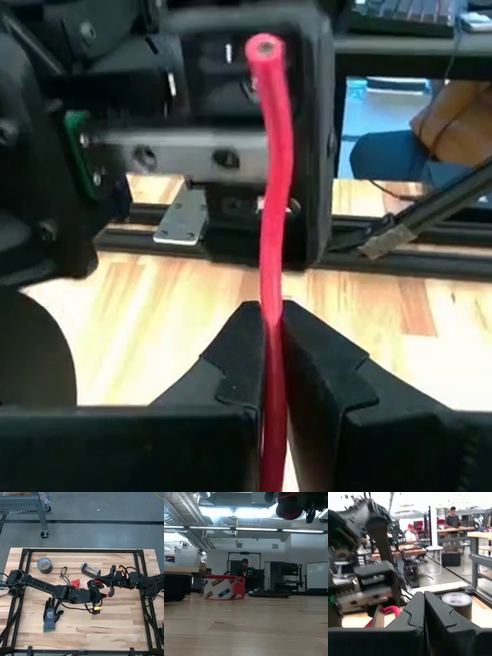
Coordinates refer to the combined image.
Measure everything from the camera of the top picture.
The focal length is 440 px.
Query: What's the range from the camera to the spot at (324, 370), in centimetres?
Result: 7.0 cm.
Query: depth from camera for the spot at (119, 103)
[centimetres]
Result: 10.6 cm.
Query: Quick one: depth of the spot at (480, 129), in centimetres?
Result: 106.6 cm.
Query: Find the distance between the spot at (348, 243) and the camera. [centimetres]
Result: 46.0 cm.
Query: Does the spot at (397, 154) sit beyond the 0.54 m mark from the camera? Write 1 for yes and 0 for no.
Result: 1
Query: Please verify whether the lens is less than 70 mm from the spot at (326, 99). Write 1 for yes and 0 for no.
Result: 0
